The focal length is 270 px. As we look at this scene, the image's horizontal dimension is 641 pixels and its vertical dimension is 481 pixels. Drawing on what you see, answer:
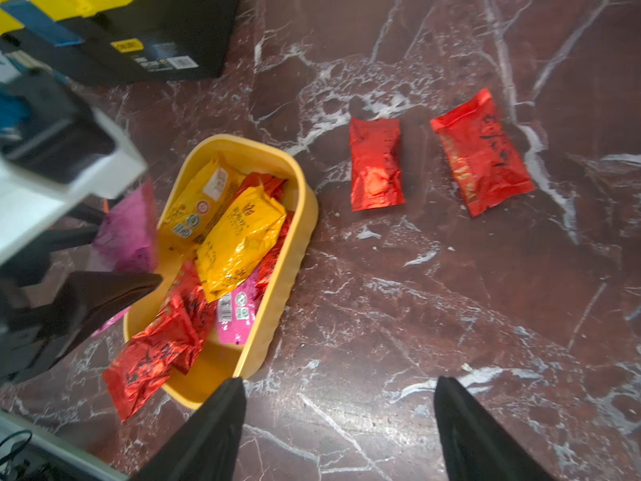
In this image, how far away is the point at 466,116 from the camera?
0.243m

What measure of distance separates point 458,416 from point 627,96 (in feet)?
1.049

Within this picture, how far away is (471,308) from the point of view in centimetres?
24.3

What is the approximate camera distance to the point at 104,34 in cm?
34.8

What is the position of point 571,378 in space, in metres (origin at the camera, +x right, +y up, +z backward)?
(0.204, -0.105, -0.208)

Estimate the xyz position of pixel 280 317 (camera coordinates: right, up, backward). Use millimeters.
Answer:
(-44, -79, -305)

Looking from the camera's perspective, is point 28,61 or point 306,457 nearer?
point 306,457

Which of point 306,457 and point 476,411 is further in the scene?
point 306,457

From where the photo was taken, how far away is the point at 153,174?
435 millimetres

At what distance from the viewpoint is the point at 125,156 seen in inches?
5.45

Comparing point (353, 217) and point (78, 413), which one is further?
point (78, 413)

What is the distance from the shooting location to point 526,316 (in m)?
0.225

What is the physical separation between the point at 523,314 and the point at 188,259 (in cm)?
34.9

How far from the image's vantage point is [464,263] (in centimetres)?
25.0

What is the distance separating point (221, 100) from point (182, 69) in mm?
71

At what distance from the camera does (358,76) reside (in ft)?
1.068

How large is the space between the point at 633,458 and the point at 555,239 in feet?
0.519

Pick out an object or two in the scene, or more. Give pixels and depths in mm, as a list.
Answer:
- flat red sachet (374, 164): 267 mm
- creased red sachet (143, 366): 258 mm
- bare marble tabletop (501, 312): 233 mm
